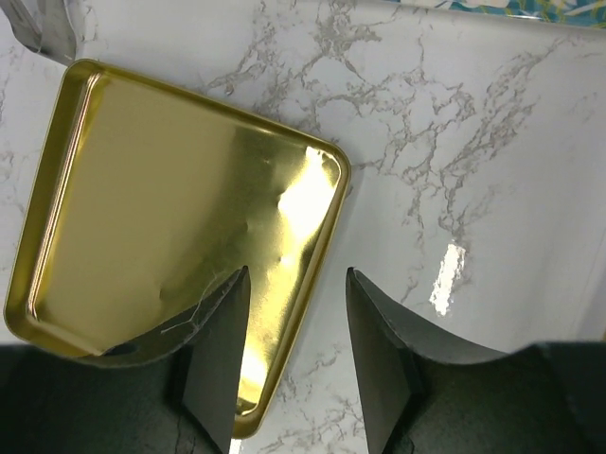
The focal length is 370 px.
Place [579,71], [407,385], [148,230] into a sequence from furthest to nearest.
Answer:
1. [148,230]
2. [579,71]
3. [407,385]

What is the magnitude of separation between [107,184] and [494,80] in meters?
0.22

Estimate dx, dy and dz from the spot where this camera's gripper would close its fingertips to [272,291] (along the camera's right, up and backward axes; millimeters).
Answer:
(-14, -15, -59)

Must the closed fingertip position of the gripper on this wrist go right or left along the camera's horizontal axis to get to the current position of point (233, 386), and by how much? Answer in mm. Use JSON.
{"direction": "left", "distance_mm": 19}

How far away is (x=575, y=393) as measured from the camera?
0.03 m

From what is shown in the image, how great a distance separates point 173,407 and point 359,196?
0.501 feet

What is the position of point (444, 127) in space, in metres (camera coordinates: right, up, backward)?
(0.072, 0.051, -0.185)

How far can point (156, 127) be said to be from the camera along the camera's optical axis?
0.21m

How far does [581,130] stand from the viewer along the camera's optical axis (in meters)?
0.17

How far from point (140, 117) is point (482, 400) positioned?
0.727 feet

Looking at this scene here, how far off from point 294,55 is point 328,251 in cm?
10.6

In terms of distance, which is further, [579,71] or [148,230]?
[148,230]

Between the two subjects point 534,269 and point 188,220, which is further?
point 188,220

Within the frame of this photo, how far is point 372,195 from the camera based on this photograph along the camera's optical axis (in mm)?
195

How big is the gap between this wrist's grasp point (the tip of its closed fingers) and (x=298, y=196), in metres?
0.06

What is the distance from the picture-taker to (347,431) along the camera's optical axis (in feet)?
0.69

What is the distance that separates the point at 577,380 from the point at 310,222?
17.0 centimetres

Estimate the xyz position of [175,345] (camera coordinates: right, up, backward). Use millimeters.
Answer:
(-26, -24, -76)

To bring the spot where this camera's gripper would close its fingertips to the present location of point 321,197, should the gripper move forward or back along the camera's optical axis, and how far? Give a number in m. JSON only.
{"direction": "forward", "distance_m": 0.048}

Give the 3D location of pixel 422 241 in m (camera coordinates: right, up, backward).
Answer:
(0.063, -0.007, -0.193)

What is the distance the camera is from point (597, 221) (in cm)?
17.6

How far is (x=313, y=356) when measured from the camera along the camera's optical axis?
0.21m

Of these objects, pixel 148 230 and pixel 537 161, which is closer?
pixel 537 161

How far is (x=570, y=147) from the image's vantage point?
175 mm

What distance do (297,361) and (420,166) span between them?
127 millimetres

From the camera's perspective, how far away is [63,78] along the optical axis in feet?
0.68

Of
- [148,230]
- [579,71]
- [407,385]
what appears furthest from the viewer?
[148,230]
